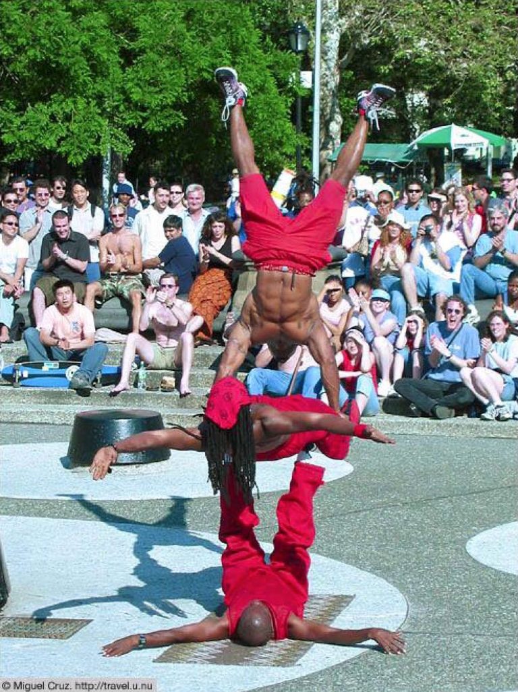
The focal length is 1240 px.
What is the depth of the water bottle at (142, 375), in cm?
1268.8
